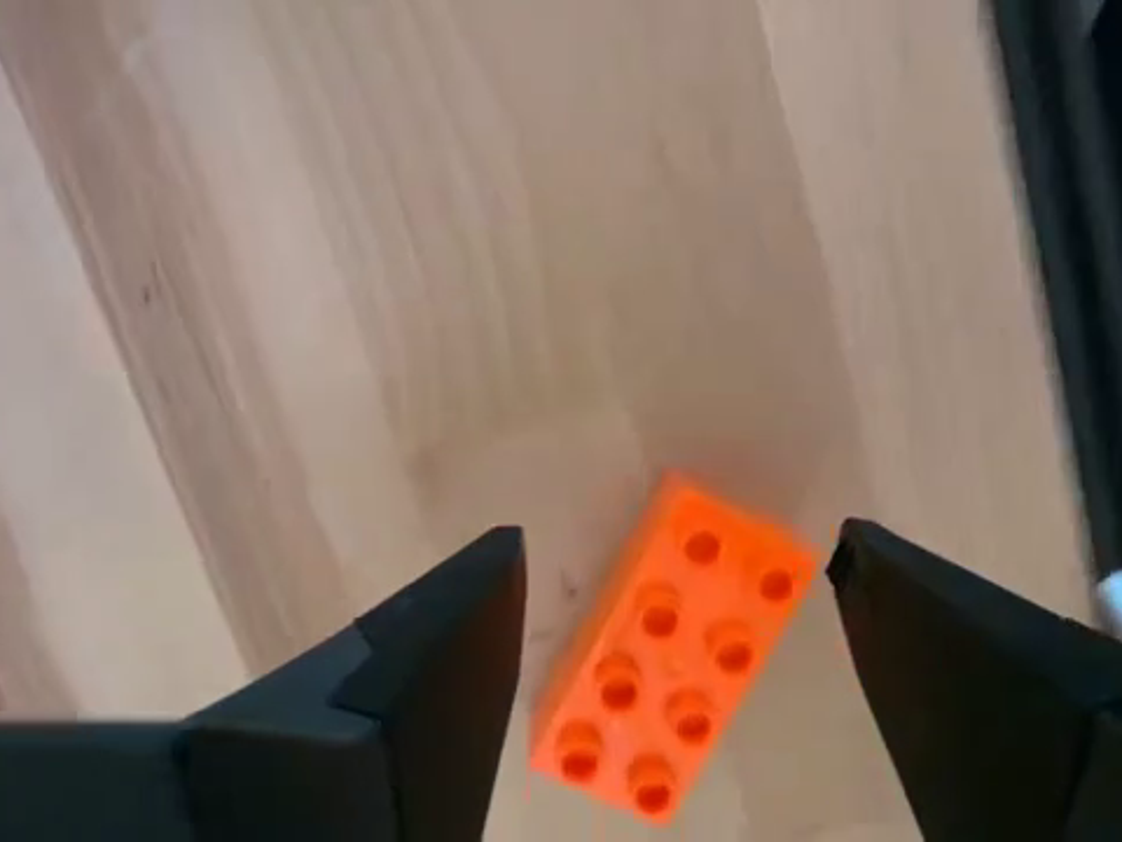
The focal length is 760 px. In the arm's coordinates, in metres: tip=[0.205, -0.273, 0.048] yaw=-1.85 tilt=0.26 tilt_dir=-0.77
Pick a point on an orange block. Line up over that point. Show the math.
Orange block: pixel (665, 656)
Where the gripper would land: (630, 488)
Error right in the image: about 0.003 m
Error up in the image: about -0.028 m
Image right, in the arm's axes = (cos(yaw), sin(yaw)) = (cos(-1.85), sin(-1.85)) = (-0.276, -0.961)
Image up, in the arm's axes = (-sin(yaw), cos(yaw)) = (0.961, -0.276)
Move = error right * image right + error up * image up = 0.003 * (-0.276, -0.961) + (-0.028) * (0.961, -0.276) = (-0.028, 0.005) m
Goal = tip + move = (0.205, -0.273) + (-0.028, 0.005) = (0.177, -0.268) m
Distance to move = sqrt((-0.028)^2 + 0.005^2) = 0.028 m
Lined up already (within 0.02 m)? 0.028 >= 0.02, so no
